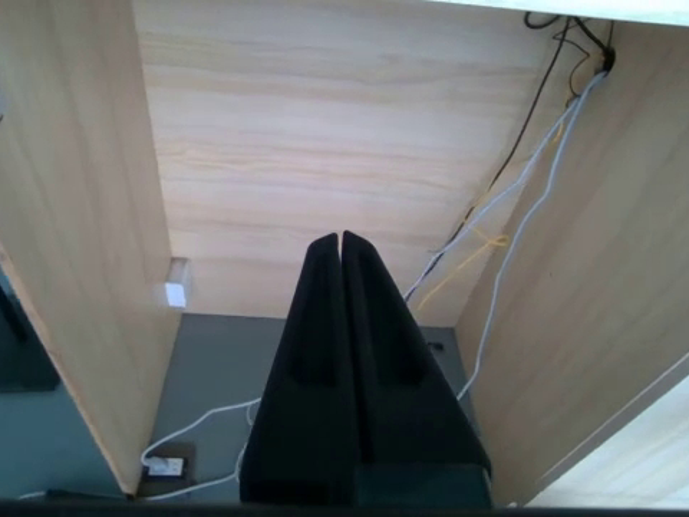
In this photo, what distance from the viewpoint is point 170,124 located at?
86.9 centimetres

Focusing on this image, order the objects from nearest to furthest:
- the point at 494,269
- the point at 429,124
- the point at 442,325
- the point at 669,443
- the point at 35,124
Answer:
the point at 35,124, the point at 669,443, the point at 429,124, the point at 494,269, the point at 442,325

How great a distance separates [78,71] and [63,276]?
249 mm

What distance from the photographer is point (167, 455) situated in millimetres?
1004

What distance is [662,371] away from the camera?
0.660m

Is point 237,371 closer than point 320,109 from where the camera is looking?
No

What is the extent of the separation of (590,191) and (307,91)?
492mm

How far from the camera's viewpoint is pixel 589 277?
80.4cm

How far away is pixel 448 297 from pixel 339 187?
17.13 inches

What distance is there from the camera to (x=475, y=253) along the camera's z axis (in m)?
1.122

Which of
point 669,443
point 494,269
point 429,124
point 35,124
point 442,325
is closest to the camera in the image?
point 35,124

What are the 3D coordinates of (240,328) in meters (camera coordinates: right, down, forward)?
(-0.267, 0.182, 1.232)

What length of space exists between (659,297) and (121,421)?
2.798 ft

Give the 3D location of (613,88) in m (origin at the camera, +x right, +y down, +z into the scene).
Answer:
(0.410, -0.260, 0.785)

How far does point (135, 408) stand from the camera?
899 mm

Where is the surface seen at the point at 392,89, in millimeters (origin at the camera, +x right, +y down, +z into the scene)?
(82, -289, 853)

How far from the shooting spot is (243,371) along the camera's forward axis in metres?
1.155

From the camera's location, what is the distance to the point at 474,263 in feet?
3.759

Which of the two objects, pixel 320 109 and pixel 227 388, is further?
pixel 227 388

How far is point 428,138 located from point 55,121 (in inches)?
24.68

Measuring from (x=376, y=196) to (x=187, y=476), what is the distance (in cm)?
70.5

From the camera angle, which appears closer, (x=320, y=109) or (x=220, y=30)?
(x=220, y=30)

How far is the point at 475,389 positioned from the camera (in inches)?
45.12
